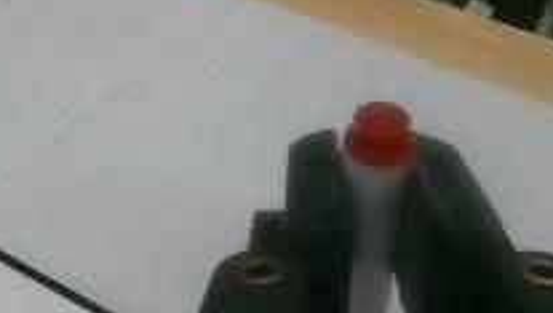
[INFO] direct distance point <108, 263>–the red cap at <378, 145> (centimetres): 15
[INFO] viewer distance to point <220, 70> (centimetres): 30
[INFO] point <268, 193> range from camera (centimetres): 24
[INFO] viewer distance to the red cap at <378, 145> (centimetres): 9
